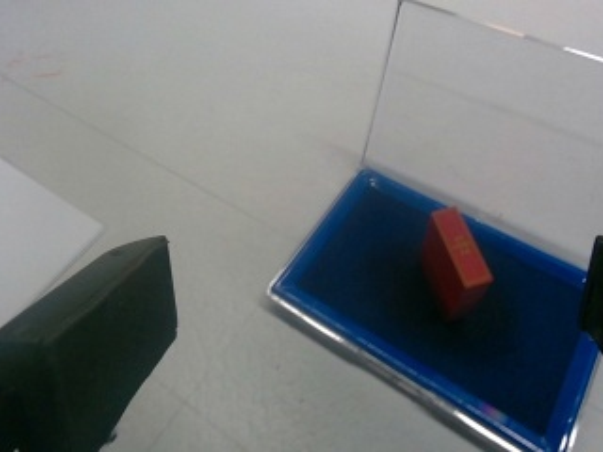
Input: How far off is pixel <426, 396> from pixel <464, 117> (centimeters)?
Output: roughly 13.5 cm
Input: If you measured straight from pixel <315, 144> to pixel <219, 355> with a ruler, what would you get (centimeters)?
Output: roughly 13.2 cm
Input: Depth of pixel <426, 396> from the viewer (centimeters)?
Output: roughly 16.4 cm
